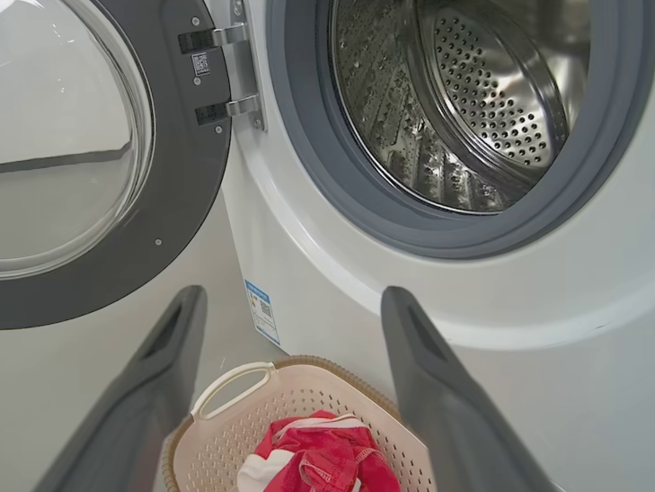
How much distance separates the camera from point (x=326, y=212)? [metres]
0.515 m.
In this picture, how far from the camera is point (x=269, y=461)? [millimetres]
467 mm.
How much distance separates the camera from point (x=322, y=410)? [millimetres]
551 mm.
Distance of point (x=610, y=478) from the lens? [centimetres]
36.4 cm.
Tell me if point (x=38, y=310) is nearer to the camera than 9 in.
No.
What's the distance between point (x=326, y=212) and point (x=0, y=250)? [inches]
14.0 in.
